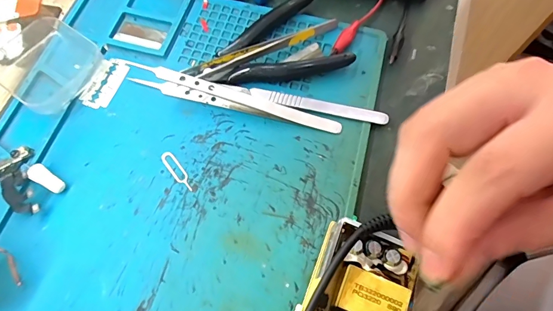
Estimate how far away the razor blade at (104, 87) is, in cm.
26.1
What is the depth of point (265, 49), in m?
0.263
